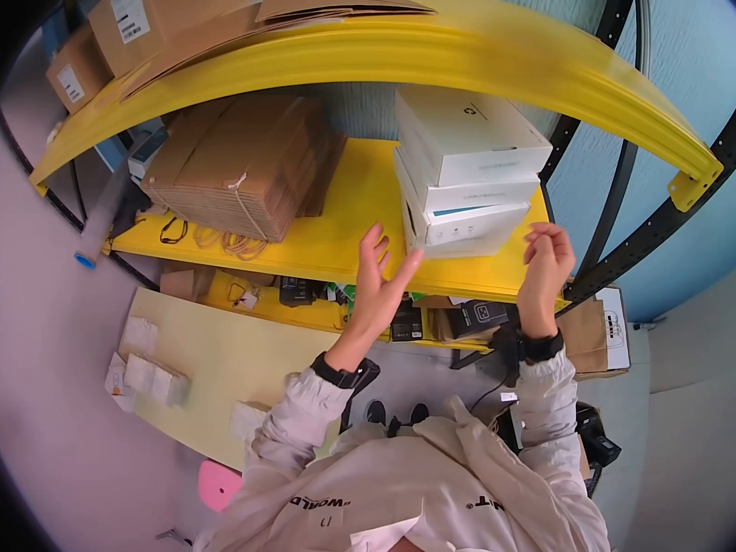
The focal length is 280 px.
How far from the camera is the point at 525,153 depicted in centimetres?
29.9

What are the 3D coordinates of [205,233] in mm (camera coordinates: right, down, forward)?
(-384, -96, 578)

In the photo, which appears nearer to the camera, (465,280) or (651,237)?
(651,237)

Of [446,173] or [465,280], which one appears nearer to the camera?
[446,173]

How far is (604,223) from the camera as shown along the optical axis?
366mm

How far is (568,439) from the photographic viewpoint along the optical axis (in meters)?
0.282

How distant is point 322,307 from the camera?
1.015 meters

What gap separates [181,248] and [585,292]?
90.1 centimetres

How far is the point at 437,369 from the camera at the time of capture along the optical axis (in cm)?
147.8

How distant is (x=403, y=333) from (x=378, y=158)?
532 mm

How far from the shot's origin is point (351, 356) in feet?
1.226

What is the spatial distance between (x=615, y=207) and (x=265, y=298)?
3.595 ft

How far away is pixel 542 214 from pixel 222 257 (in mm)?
737

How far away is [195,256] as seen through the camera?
58.0cm

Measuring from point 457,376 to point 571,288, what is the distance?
1.121 meters

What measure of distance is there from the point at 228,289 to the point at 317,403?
86.1 cm

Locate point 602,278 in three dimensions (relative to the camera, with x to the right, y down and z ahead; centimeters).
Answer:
(40.9, 0.6, 36.7)

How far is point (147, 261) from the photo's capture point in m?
0.908

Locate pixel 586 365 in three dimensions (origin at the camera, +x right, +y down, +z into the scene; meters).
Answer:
(0.961, 0.409, 0.931)

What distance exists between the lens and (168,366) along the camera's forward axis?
2.529 ft
